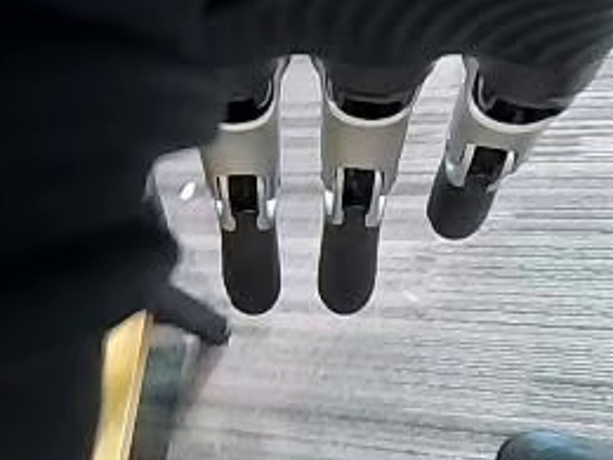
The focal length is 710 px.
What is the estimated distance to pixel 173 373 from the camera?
64.4cm

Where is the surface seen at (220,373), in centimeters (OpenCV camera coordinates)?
(-7.8, 12.9, 62.9)

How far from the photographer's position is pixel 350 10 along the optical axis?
0.236ft

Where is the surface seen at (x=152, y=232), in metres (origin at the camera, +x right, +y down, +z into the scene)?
(-0.013, 0.000, 0.062)

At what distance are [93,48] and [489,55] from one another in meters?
0.05

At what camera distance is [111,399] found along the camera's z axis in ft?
1.78

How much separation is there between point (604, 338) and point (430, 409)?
14.4cm

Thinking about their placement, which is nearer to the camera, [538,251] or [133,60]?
[133,60]

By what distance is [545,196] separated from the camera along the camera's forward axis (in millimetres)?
591

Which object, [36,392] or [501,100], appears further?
[501,100]

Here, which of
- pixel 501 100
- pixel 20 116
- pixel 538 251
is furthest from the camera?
pixel 538 251

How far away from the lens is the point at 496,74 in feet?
0.34

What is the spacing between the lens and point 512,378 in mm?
549

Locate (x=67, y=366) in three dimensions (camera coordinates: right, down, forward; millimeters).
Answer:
(-20, 11, 58)

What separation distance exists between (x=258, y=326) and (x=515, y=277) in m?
0.23

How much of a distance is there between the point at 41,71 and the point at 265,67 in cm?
4.5

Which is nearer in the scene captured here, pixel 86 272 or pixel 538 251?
pixel 86 272

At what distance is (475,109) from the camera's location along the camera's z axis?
0.13 metres

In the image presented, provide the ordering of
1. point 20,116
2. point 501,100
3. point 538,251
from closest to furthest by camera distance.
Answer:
point 20,116
point 501,100
point 538,251

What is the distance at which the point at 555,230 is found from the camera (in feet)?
1.90

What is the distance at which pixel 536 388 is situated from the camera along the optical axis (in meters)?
0.54

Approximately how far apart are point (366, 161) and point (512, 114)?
0.092 feet
